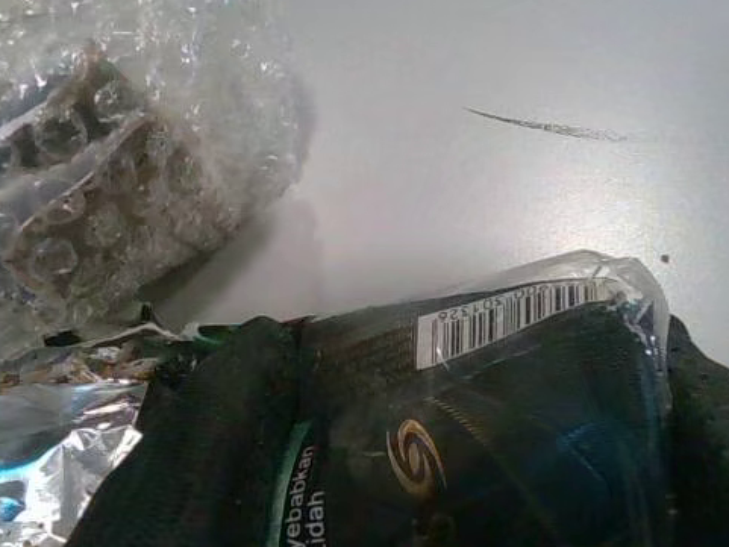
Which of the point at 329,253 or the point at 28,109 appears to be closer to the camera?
the point at 28,109

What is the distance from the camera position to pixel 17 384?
0.103 metres

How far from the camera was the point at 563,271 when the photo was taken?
0.273 ft

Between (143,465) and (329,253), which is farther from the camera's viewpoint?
(329,253)

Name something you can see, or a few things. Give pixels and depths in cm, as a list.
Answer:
- dark snack packet (508, 450): 7.1 cm

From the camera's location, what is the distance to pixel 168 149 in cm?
11.3

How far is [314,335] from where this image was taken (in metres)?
0.103

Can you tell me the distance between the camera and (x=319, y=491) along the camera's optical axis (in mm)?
79

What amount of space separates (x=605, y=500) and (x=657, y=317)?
0.082 feet

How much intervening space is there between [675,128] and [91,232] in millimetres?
114

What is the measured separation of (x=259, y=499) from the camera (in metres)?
0.077

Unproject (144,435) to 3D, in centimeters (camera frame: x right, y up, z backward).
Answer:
(-2.6, -1.9, -7.4)

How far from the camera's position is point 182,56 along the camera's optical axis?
0.115 metres

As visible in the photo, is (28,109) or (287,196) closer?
(28,109)

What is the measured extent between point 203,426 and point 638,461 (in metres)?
0.052

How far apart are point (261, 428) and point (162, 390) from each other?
0.083ft

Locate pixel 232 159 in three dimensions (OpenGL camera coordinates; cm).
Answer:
(-2.7, 2.3, -12.8)

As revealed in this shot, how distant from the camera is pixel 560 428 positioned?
71mm
